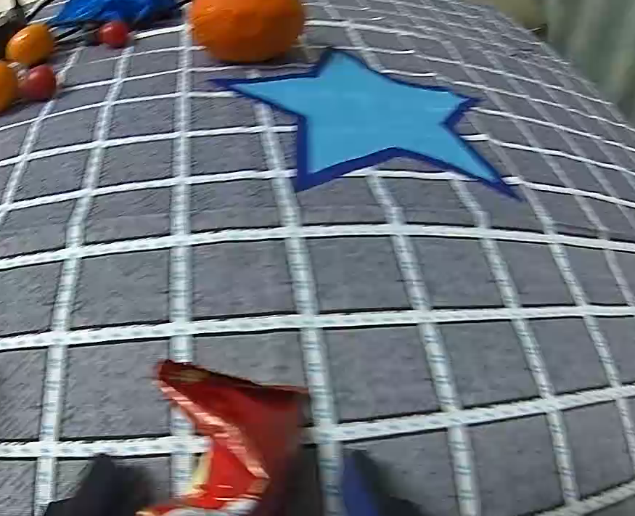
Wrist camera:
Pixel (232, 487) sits 0.084 m from the camera.
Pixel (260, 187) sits 0.189 m from the camera.
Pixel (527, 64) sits 0.372 m from the camera.
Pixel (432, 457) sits 0.123 m from the camera.
